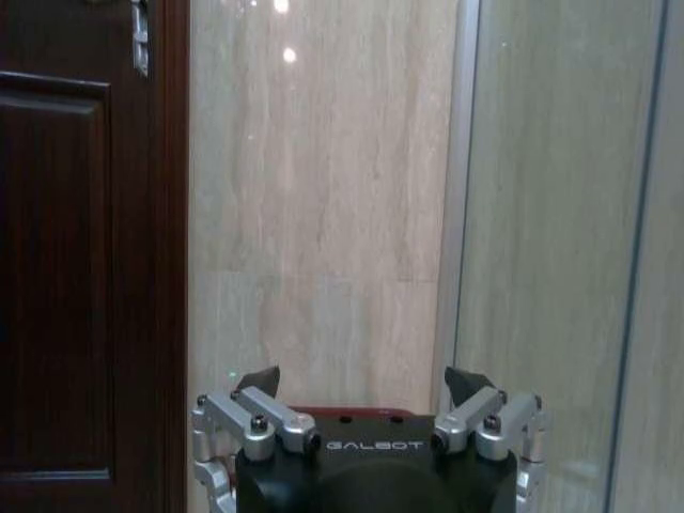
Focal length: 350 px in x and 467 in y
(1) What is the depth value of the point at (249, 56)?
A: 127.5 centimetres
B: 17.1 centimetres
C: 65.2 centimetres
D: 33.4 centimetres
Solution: C
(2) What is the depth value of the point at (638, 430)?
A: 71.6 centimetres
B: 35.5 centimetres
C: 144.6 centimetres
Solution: B
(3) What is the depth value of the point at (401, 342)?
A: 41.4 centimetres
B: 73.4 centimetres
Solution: B
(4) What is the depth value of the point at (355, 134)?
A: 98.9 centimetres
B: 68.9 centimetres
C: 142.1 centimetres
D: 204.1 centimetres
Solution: B
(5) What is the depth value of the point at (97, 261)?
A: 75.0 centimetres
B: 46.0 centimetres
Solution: A
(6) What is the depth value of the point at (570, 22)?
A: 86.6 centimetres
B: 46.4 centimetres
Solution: B
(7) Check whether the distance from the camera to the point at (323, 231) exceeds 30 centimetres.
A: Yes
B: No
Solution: A
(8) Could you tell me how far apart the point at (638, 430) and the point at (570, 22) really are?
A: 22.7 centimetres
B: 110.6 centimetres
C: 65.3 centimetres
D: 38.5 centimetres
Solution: D
